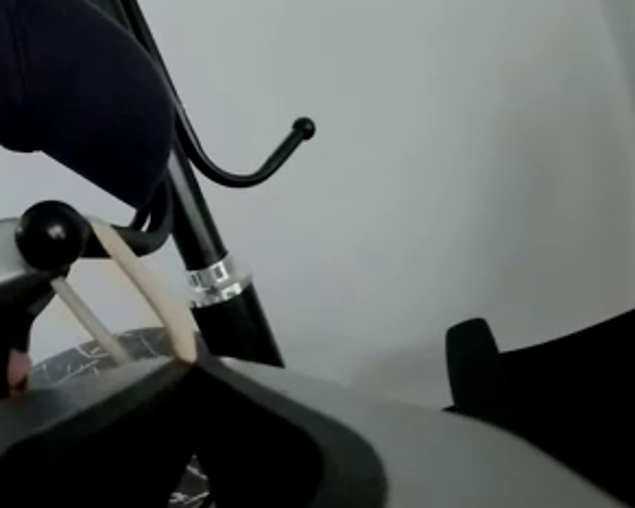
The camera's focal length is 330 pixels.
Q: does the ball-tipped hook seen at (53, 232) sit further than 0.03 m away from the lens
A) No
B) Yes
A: B)
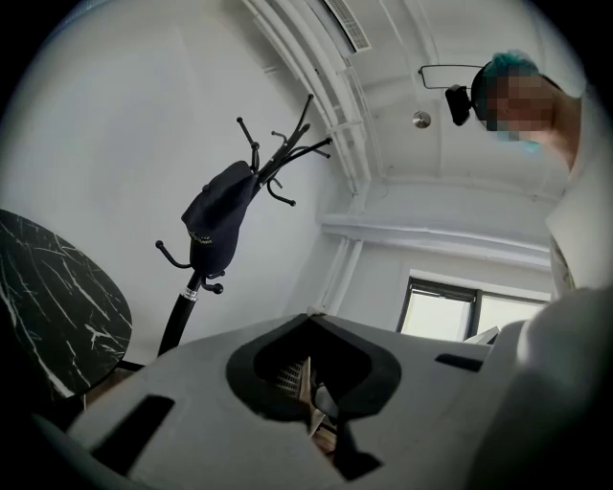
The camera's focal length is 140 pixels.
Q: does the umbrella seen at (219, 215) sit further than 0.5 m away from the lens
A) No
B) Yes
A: A)
